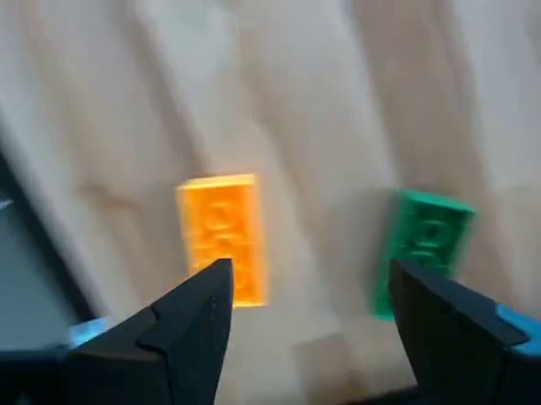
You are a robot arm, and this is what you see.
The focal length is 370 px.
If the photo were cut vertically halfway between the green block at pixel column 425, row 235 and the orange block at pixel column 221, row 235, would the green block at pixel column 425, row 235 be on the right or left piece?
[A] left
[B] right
[B] right
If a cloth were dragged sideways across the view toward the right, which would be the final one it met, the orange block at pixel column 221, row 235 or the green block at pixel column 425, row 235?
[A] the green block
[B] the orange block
[A] the green block
